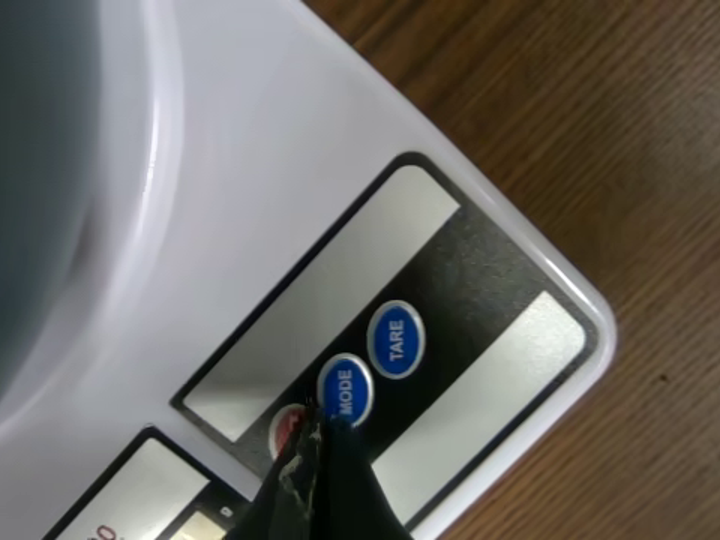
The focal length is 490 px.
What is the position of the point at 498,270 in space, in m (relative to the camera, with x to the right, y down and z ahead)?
(0.027, 0.000, 0.095)

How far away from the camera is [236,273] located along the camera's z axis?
0.302ft

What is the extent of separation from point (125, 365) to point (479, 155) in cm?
8.8

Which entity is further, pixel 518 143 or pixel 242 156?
pixel 518 143

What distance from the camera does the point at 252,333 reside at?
94 mm

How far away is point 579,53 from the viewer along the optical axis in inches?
4.36

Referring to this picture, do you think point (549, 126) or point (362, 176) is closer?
point (362, 176)

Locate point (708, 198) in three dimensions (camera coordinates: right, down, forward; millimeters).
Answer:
(78, -16, 113)

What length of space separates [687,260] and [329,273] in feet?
0.27

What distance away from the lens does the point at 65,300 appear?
0.09m

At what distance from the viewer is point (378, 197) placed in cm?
9.2

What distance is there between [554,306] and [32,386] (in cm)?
10.4

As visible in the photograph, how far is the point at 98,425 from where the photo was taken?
0.308ft

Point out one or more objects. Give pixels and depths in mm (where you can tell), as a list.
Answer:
- scale [303,167]: 91 mm
- TARE button [395,338]: 96 mm
- MODE button [345,389]: 96 mm
- red button [288,432]

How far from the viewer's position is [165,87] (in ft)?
0.29

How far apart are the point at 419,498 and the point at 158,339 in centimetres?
6.2

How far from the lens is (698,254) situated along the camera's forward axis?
0.11m
